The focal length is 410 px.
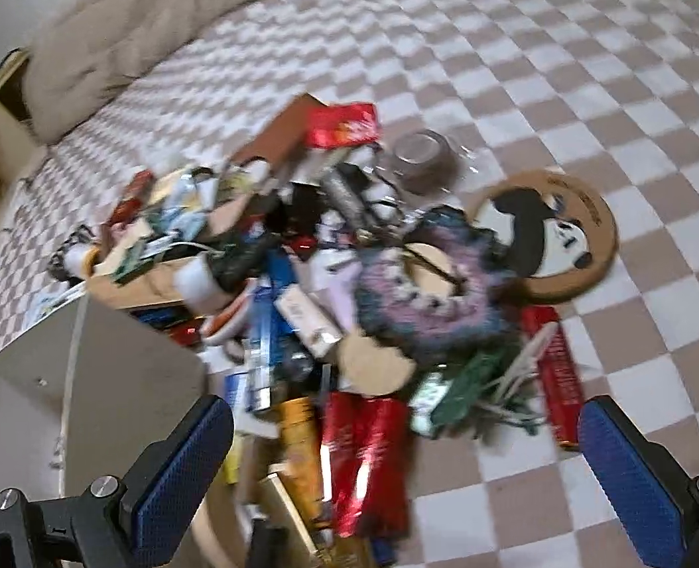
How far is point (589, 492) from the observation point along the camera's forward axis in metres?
0.156

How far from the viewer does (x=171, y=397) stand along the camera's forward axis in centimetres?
26.7

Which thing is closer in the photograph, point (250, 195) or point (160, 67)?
point (250, 195)

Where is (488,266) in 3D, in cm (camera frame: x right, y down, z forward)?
(7.7, -1.0, 22.0)

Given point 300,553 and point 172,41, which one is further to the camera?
point 172,41

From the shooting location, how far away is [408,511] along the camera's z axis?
0.192 metres

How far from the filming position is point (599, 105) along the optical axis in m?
0.265

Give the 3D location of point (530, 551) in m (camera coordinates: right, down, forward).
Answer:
(0.084, 0.134, 0.157)

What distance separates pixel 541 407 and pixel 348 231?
176 millimetres

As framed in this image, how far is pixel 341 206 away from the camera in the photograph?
0.295 metres

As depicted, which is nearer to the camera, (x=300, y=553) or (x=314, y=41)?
(x=300, y=553)

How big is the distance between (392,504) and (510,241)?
6.48 inches

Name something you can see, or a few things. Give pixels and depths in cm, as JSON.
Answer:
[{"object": "box", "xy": [93, 349], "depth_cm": 21.9}, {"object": "panda coaster", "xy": [554, 236], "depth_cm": 21.8}, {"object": "crochet scrunchie", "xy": [438, 289], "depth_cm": 22.0}]

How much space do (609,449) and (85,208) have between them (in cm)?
78.1

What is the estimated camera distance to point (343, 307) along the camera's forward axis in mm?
266

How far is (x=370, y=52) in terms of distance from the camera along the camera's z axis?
1.382ft

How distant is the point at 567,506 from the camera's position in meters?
0.158

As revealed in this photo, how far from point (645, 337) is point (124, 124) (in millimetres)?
918
